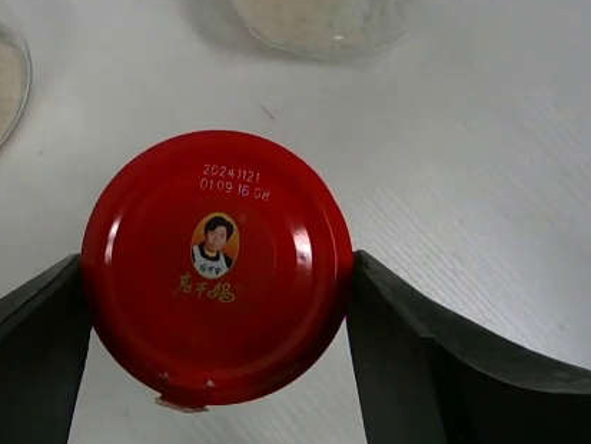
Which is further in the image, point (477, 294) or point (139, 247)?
point (477, 294)

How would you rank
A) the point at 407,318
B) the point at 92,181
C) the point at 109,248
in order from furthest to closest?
the point at 92,181 > the point at 109,248 > the point at 407,318

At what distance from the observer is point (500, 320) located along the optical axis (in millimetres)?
278

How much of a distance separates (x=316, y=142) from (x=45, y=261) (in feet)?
0.47

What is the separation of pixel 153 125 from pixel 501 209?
175 mm

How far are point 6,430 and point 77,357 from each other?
3.8 cm

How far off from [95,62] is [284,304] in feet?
0.67

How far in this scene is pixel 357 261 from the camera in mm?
138

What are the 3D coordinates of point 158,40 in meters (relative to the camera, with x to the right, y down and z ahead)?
(-0.071, -0.093, 0.281)

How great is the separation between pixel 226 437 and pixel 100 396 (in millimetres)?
61

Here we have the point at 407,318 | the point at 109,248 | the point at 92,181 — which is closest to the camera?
the point at 407,318

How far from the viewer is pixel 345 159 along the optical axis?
0.28 meters

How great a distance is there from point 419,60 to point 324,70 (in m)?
0.05

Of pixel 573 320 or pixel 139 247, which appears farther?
pixel 573 320

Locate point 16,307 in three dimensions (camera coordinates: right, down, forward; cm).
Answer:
(-5.1, 1.6, 10.0)

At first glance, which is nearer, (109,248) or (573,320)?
(109,248)

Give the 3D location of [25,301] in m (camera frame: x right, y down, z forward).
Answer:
(-0.051, 0.015, 0.102)

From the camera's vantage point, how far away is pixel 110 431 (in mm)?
255

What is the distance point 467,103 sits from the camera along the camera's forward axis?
0.953ft

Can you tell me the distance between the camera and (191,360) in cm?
12.8

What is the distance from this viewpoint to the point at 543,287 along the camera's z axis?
0.28 metres

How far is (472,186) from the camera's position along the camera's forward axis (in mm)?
285

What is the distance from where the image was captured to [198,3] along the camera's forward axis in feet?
0.94
